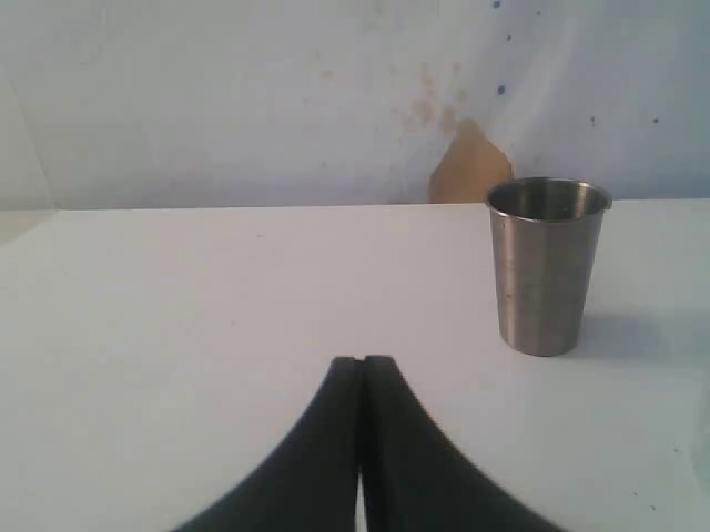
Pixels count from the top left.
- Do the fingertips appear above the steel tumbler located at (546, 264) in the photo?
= no
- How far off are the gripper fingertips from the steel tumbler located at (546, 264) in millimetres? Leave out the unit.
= 300
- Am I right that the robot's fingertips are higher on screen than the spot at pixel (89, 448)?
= yes
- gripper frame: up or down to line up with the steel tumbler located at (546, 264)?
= down
